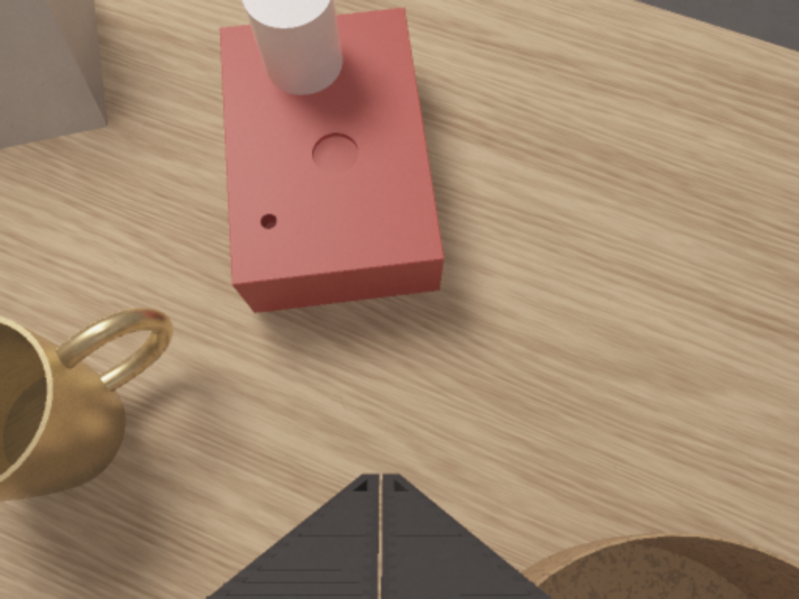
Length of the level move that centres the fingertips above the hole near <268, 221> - 5 inches
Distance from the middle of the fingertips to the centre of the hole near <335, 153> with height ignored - 6 inches
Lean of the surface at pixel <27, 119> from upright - 28 deg
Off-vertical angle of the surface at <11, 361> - 6 deg
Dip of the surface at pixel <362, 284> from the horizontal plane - 90 deg
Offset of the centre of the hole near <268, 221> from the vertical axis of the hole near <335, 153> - 2 inches
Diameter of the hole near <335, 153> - 1 inch
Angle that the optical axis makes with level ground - 72 deg
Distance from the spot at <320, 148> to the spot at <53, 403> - 6 inches
